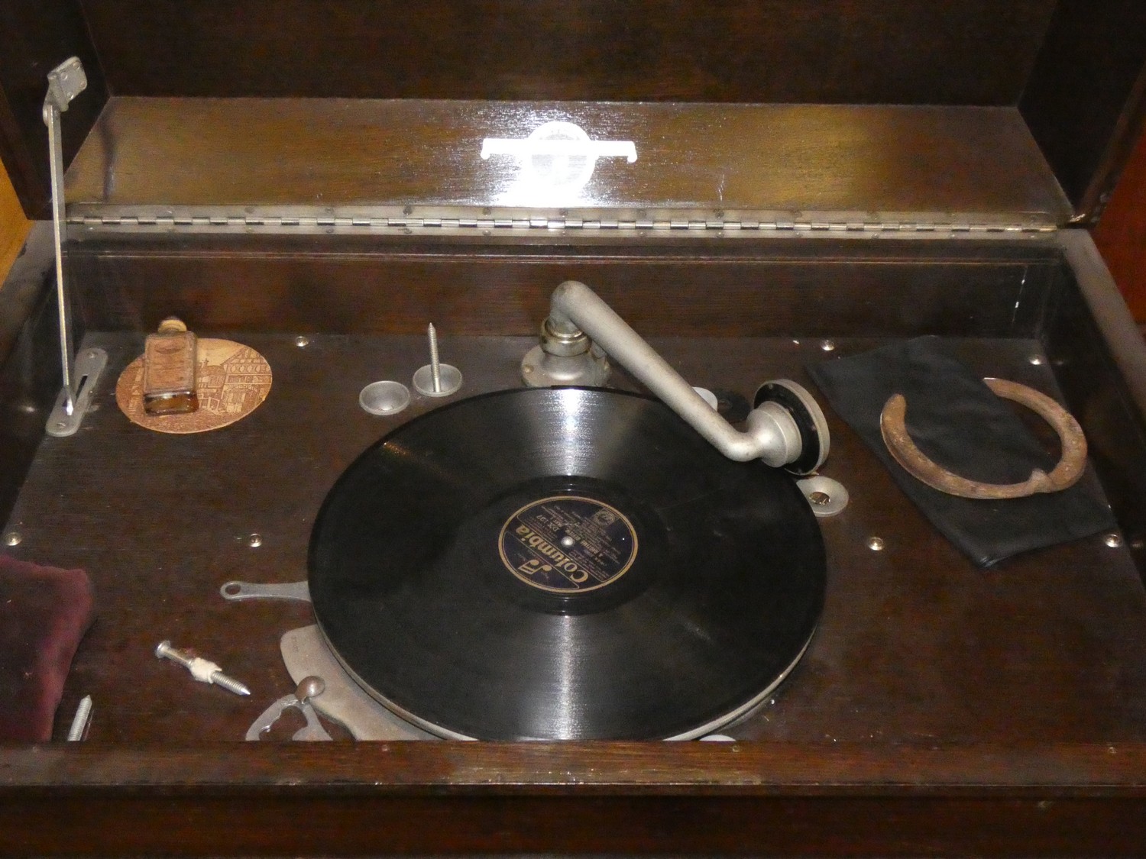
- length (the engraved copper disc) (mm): 87
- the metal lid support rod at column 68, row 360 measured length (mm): 200
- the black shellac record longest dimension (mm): 252
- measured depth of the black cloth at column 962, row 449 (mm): 906
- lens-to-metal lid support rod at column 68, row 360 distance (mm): 917
